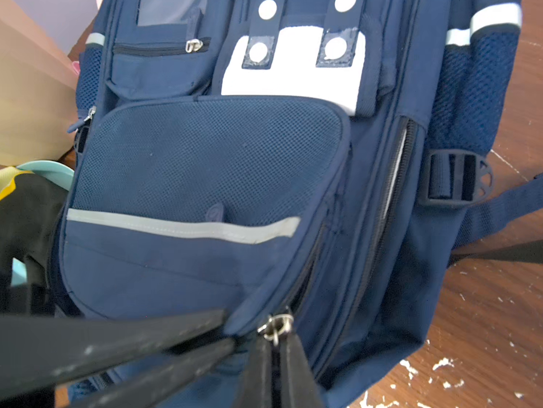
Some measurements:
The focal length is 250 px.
From the camera's point of view, is the zip track at (388, 209) more than 13 centimetres away?
(A) No
(B) Yes
B

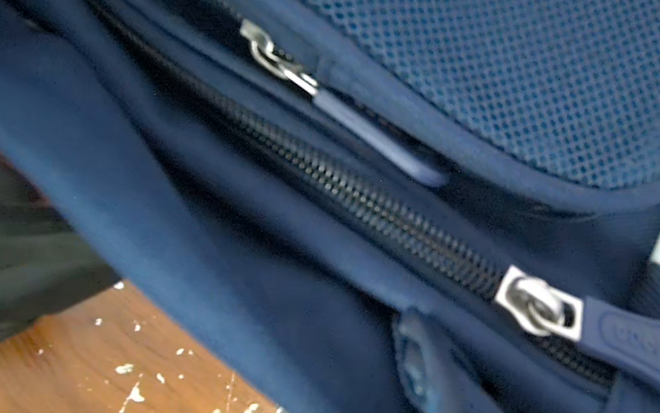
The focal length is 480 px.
From the camera's point of view, is the spot at pixel (567, 321) more than 5.4 centimetres away?
(A) No
(B) Yes
B

